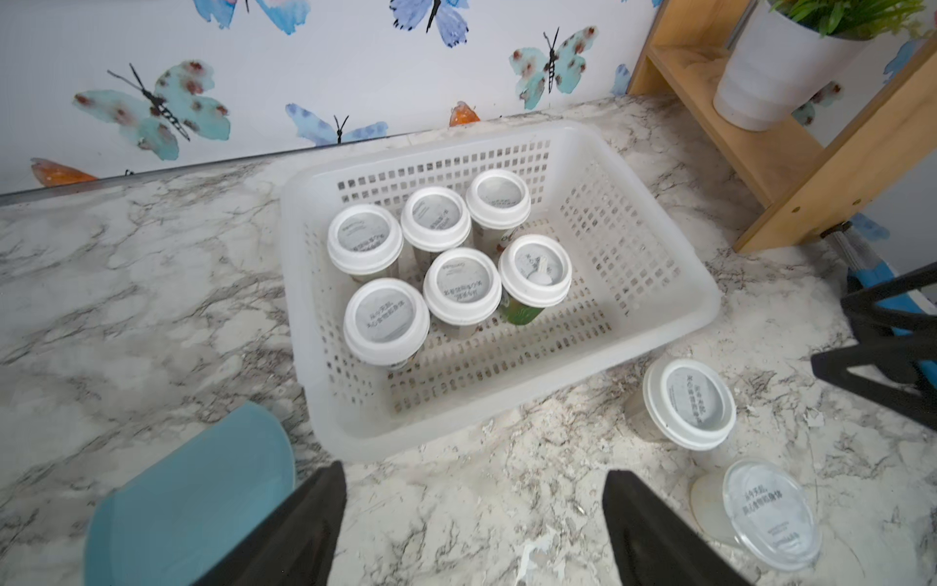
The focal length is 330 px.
1. Would the blue dustpan need to be nudged right or left to be horizontally centred in the image?
right
2. Determine if the blue dustpan sits right or left of the white perforated basket at pixel (642,294) in the picture.
left
3. Image-space vertical direction needed to move the white perforated basket at pixel (642,294) onto the blue dustpan: up or down?
down
